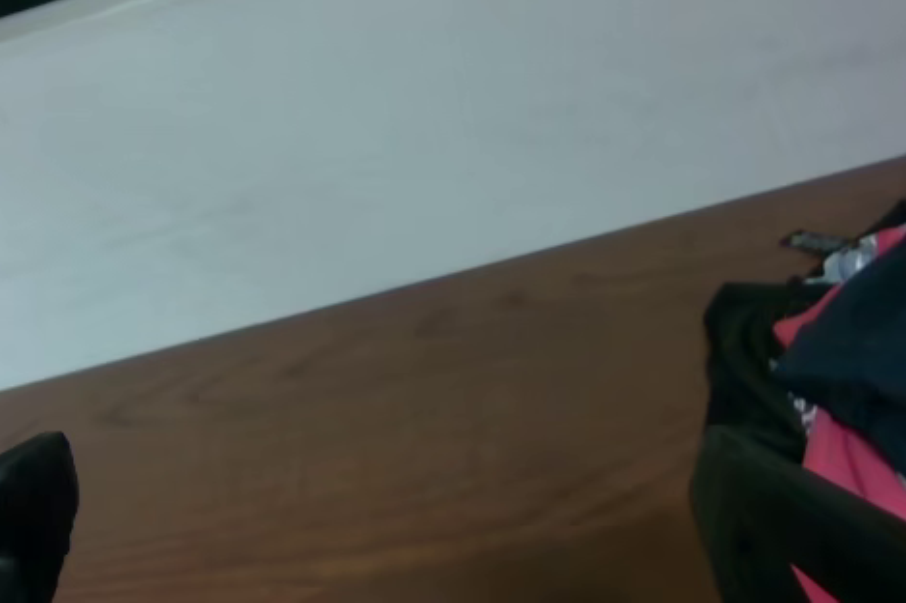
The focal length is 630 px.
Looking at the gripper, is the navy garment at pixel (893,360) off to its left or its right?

right

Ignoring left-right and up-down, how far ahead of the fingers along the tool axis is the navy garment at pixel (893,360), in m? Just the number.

0.230

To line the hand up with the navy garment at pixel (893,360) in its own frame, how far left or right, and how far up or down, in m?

right 0.295 and down 0.134

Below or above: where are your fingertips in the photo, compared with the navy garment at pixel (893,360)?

below

